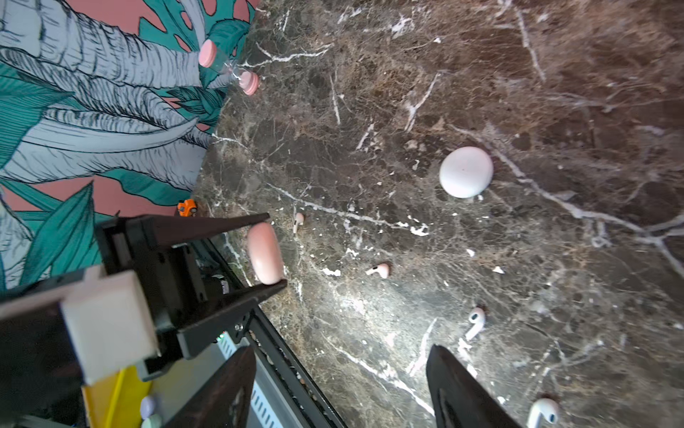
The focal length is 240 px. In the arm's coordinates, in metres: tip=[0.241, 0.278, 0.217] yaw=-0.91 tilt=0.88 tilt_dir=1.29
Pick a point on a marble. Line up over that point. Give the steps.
Marble: pixel (549, 83)
Where the gripper would land: (446, 304)
Offset right in the image ~ 0.112 m
Offset up in the image ~ 0.195 m
Image right, in the arm's axes = (cos(yaw), sin(yaw)) = (cos(-0.91), sin(-0.91)) = (0.614, -0.790)
Image up, in the arm's axes = (-sin(yaw), cos(yaw)) = (0.790, 0.614)
Move = offset right * image right + offset up * image up = 0.112 * (0.614, -0.790) + 0.195 * (0.790, 0.614) = (0.223, 0.031) m
New position = tip + move = (0.241, 0.278) + (0.223, 0.031) = (0.464, 0.309) m
Length of the move = sqrt(0.223**2 + 0.031**2) = 0.225 m
Lined up already (within 0.02 m)? 0.225 >= 0.02, so no
